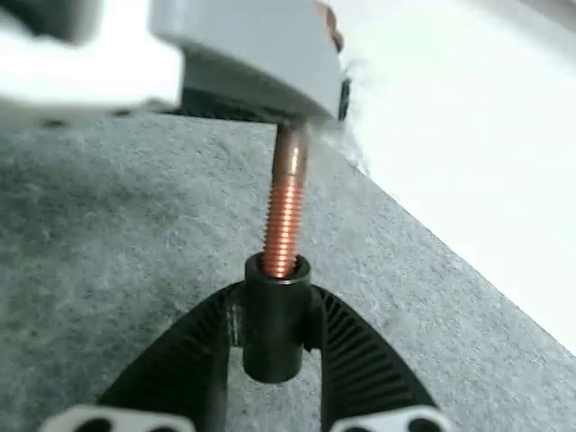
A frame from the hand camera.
<question>Depth check: is the black sleeve at 275,320 in front of the spot at 13,373 from the camera's point of view?</question>
<answer>Yep.</answer>
<question>what depth is the spot at 284,34 at
Give it in cm.</question>
<answer>6.3</answer>
<question>Tell me the distance from the viewpoint to the spot at 97,415. Give it in cm.</question>
<answer>6.9</answer>
<question>Find the distance between the spot at 181,327 and the camera. Give it in cm.</question>
<answer>10.0</answer>
